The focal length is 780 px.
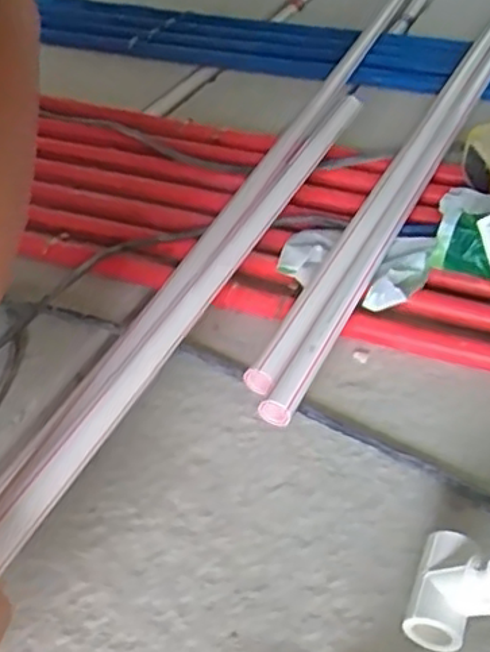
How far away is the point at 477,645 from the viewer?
39.5 cm

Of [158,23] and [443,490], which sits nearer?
[443,490]

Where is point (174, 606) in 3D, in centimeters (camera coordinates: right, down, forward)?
(-3.8, 15.3, 42.0)

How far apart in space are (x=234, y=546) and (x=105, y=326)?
223mm

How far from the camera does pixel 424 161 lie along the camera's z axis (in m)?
0.740

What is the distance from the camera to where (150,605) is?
0.420 meters

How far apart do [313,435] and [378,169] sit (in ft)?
1.116

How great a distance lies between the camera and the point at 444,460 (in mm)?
492

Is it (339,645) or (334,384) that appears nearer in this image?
(339,645)

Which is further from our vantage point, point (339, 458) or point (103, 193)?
point (103, 193)

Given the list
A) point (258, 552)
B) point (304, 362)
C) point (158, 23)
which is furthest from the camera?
point (158, 23)

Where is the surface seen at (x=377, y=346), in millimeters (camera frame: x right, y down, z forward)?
(98, 15, 575)

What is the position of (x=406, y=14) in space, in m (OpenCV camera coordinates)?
(0.240, -0.462, 1.168)

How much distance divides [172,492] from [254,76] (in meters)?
0.676

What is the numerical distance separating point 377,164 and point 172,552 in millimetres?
458

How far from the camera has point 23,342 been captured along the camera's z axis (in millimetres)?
598

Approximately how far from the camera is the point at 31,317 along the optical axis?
60.9cm

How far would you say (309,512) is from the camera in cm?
46.8

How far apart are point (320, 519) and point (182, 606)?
0.319 ft

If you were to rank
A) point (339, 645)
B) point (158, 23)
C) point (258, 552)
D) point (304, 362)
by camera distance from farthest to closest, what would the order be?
point (158, 23), point (304, 362), point (258, 552), point (339, 645)

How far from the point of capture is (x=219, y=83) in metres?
0.990

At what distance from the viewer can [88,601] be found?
0.422 metres

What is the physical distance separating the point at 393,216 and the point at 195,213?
179mm
